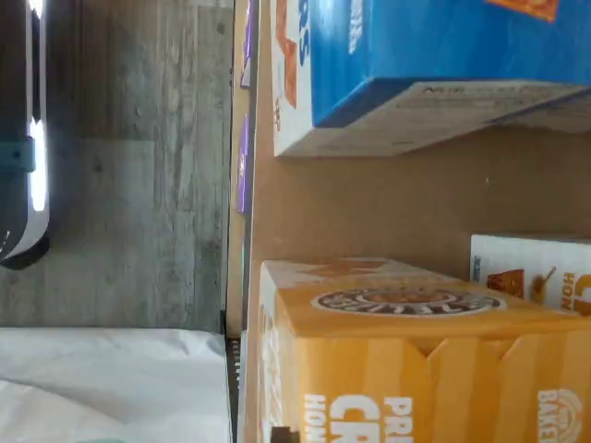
Subtracting the depth of the surface at 396,218 from that of the surface at 136,86 gives 0.67 meters.
The surface at 89,269 sits 1.02 meters from the camera.
Out of the surface at 153,143 and the surface at 565,76, the one further from the camera is the surface at 153,143.
The z-distance from the camera to the surface at 255,219 is 0.33 meters.
The surface at 136,86 and the surface at 565,76 are 0.99 meters apart.
The 3D distance between the surface at 551,209 and the surface at 396,218 comes to 0.10 meters.
Along the camera's viewing axis, the surface at 551,209 is 0.36 meters out.
Straight-line distance, the surface at 89,269 to the surface at 255,219: 0.78 meters.
